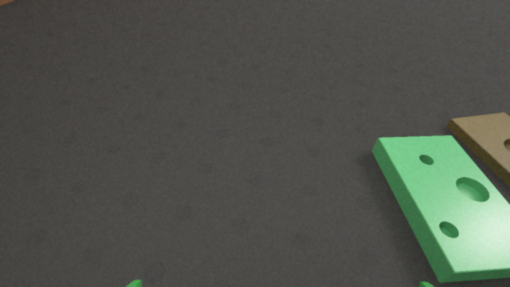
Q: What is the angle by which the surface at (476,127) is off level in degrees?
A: 0
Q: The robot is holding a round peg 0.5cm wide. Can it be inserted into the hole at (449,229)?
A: Yes.
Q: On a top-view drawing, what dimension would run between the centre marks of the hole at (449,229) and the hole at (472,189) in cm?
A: 4.1
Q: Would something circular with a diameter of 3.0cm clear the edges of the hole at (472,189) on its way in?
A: No.
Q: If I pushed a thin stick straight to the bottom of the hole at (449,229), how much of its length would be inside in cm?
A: 0.7
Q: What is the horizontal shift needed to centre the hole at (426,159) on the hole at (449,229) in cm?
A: 5.3
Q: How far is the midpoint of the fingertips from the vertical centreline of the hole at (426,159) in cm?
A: 14.3
